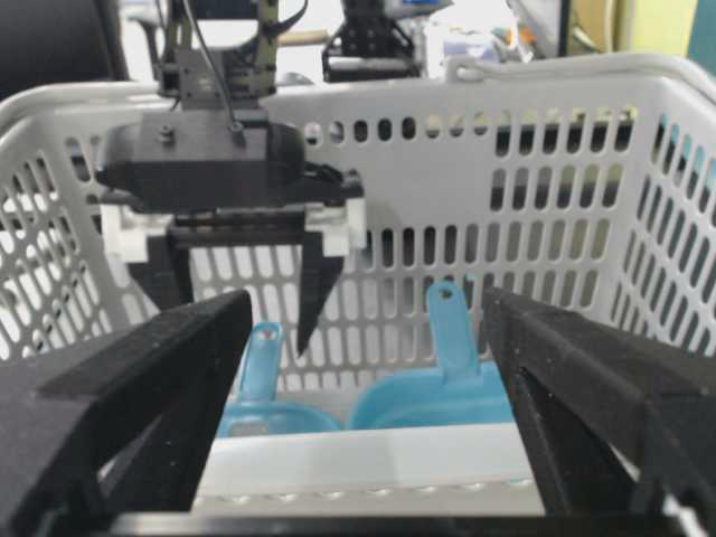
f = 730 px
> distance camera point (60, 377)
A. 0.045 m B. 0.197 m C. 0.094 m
C
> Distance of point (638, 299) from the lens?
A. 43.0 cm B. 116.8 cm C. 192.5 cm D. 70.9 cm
A
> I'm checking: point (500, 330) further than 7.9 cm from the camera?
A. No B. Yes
B
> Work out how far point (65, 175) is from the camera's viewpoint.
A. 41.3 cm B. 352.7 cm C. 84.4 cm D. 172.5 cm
A
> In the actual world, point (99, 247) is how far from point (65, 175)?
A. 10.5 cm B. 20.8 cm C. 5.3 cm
C
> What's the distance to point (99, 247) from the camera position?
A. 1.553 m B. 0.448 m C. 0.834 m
B
